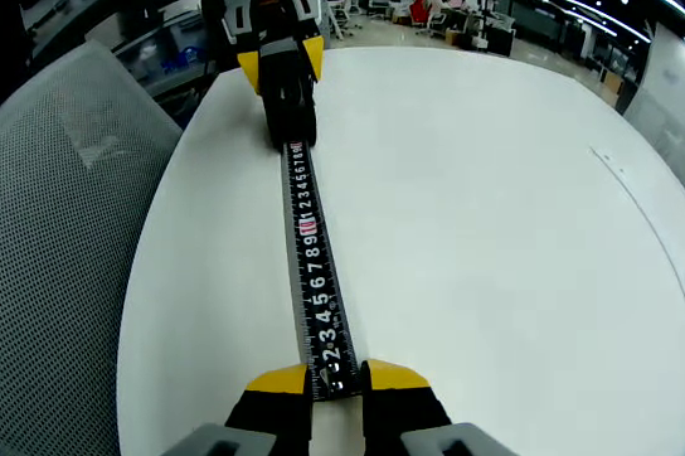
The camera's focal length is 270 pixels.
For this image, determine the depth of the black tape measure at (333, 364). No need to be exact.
11 centimetres.
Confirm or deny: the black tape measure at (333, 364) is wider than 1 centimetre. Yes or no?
Yes.
